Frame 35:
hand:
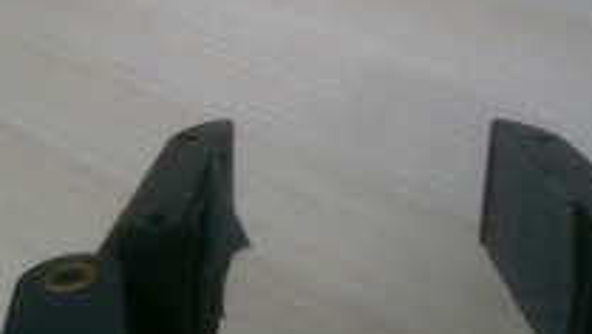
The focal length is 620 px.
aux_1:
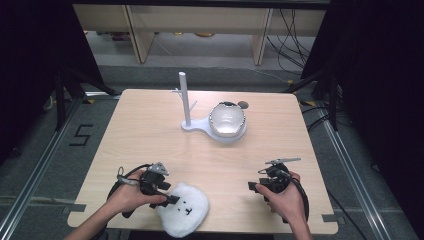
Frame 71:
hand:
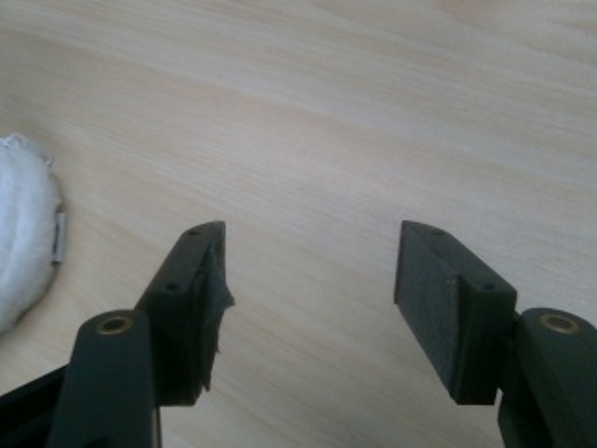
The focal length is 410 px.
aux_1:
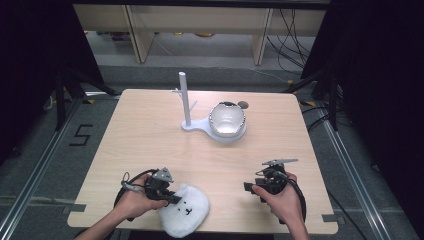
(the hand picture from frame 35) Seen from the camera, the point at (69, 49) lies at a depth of 18.9 centimeters.
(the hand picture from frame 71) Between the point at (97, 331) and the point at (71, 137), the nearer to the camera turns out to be the point at (97, 331).
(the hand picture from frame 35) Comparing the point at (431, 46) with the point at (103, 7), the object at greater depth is the point at (103, 7).
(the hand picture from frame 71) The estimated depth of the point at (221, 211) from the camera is 17.5 centimeters.
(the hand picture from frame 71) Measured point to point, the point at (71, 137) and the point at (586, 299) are 23.8 centimeters apart.
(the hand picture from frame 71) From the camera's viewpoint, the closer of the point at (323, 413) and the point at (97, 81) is the point at (323, 413).
